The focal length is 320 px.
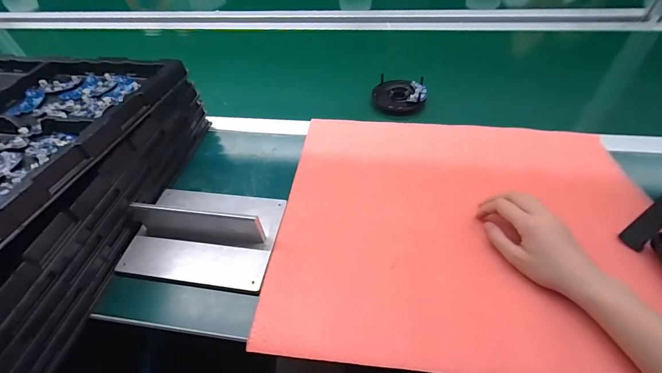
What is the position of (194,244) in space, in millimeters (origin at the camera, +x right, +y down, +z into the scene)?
(-186, 79, 440)

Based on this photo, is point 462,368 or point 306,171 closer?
point 462,368

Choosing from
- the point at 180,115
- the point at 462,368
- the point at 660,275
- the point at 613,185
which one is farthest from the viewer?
the point at 180,115

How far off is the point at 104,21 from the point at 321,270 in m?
1.176

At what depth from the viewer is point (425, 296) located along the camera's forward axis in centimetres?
37.2

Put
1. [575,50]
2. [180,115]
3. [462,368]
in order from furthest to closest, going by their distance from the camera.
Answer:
[575,50] → [180,115] → [462,368]

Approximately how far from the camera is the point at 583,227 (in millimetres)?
424

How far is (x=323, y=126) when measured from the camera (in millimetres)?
581

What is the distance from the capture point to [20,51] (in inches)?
44.98

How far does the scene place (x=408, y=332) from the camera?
352 mm

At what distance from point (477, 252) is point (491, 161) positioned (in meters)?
0.194

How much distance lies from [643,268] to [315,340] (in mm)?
390

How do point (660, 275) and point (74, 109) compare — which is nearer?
point (660, 275)

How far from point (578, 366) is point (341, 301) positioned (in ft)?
0.796

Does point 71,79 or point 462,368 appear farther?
point 71,79

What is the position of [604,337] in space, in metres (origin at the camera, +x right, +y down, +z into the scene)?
(0.274, 0.151, 0.322)

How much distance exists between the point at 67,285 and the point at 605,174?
70.0 cm

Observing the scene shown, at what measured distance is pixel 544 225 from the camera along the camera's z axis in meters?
0.364

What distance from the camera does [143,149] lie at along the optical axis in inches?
18.31

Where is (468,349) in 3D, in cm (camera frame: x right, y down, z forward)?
(14.4, 17.1, 33.6)

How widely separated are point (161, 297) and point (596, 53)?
1.385m

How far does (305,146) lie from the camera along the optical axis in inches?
21.66

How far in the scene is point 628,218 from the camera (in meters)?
0.412
